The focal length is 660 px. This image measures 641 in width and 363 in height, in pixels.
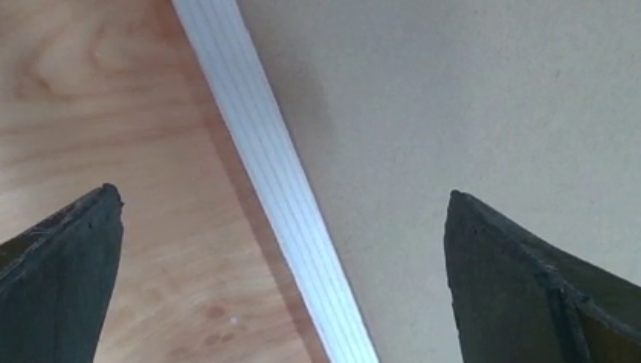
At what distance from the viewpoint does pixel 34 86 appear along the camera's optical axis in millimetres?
169

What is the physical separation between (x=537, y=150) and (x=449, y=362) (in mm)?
84

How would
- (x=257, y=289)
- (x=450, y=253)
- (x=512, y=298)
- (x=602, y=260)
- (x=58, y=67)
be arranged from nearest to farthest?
(x=512, y=298) < (x=450, y=253) < (x=58, y=67) < (x=257, y=289) < (x=602, y=260)

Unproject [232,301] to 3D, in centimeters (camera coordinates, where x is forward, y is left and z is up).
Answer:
(21.8, 2.9, -3.9)

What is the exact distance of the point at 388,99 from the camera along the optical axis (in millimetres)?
194

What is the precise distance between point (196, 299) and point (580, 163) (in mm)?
133

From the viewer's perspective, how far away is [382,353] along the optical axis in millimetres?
235

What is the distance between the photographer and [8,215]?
0.183 m

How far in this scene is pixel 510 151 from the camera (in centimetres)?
21.3

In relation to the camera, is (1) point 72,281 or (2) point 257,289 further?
(2) point 257,289

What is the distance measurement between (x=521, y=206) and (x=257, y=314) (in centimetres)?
9.4

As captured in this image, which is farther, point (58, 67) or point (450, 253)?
point (58, 67)

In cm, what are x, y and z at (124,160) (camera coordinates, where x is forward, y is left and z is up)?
(18.6, 5.6, 0.6)

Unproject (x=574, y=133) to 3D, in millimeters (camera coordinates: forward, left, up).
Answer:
(216, -82, 16)

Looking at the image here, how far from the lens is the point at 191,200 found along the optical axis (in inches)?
7.77

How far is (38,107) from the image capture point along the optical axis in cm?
17.2

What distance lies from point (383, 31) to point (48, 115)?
0.095m

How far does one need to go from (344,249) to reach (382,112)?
1.84 inches

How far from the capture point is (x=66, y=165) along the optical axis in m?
0.182

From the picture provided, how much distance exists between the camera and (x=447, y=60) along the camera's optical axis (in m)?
0.193

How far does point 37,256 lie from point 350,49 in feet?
0.363

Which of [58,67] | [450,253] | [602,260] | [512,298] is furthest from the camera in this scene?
[602,260]

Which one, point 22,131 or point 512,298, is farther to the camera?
point 22,131
